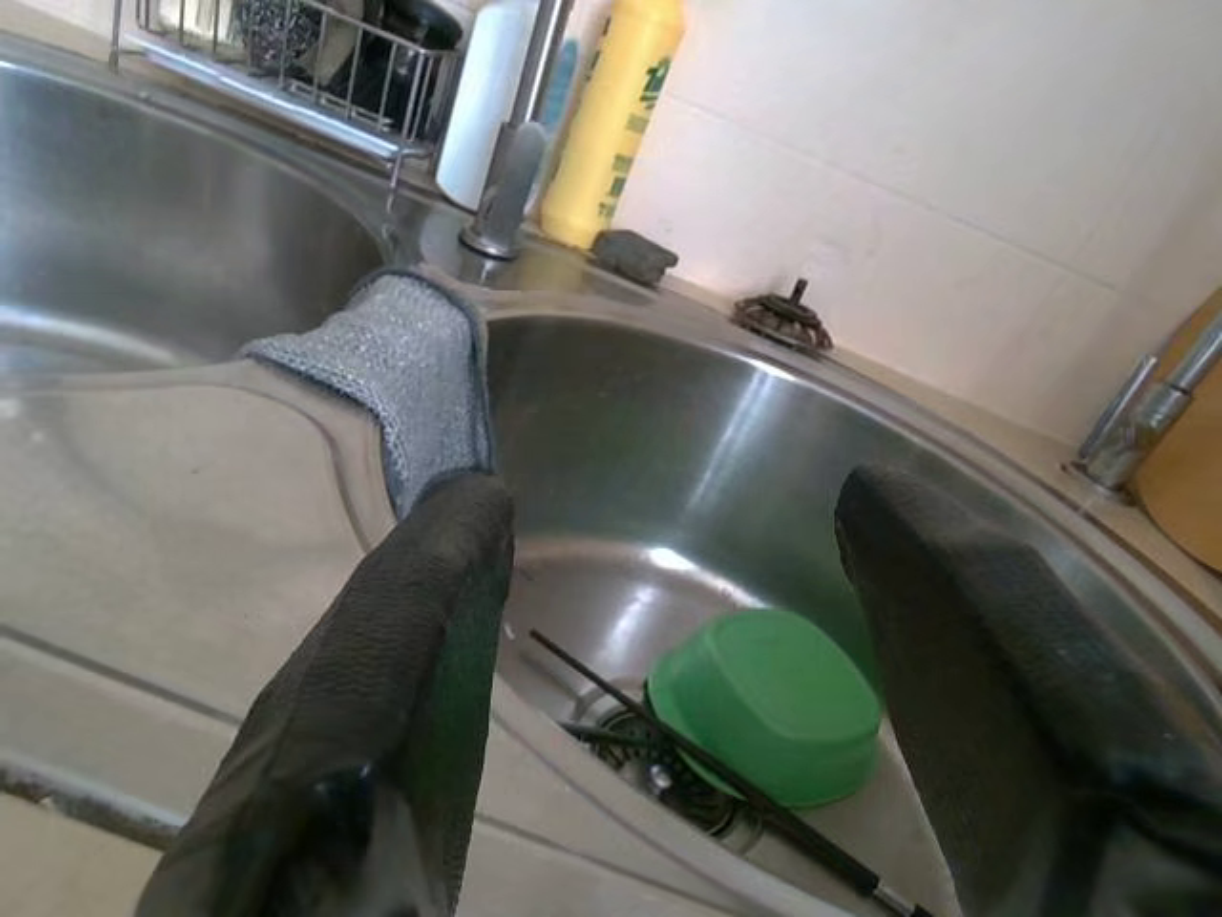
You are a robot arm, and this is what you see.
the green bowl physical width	12.7 cm
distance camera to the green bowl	44.1 cm
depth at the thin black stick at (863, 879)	39.9 cm
